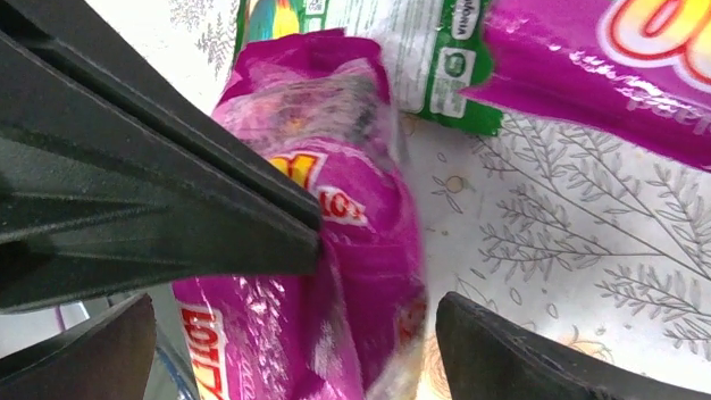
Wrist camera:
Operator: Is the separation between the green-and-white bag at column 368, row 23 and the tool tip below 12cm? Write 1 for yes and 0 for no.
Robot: 0
